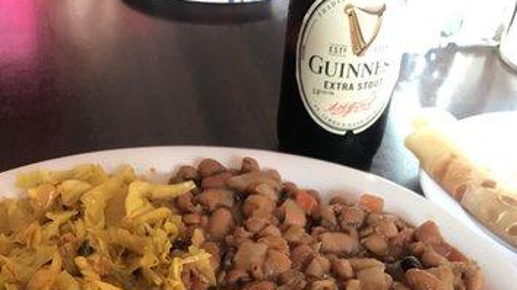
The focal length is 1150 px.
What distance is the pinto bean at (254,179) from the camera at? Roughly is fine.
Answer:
46 centimetres
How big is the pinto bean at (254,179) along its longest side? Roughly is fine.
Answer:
2 centimetres
